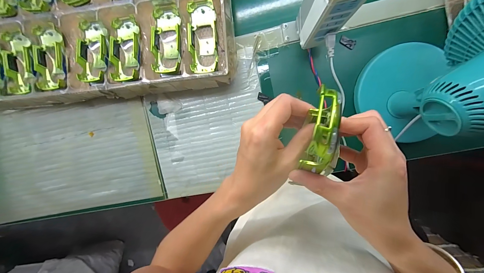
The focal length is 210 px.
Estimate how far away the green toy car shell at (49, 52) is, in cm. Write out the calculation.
Edges: (49, 22), (55, 90)
Real span ≈ 14.1 cm
Apparent span = √((55 - 49)² + (90 - 22)²) = 68 px
Distance from the camera = focal length · real span / apparent span = 210 · 14.1 / 68 = 43.5 cm
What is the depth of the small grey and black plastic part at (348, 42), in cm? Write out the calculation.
Edges: (339, 39), (355, 46)
Real span ≈ 3.6 cm
Apparent span = √((355 - 339)² + (46 - 39)²) = 17 px
Distance from the camera = focal length · real span / apparent span = 210 · 3.6 / 17 = 44.5 cm
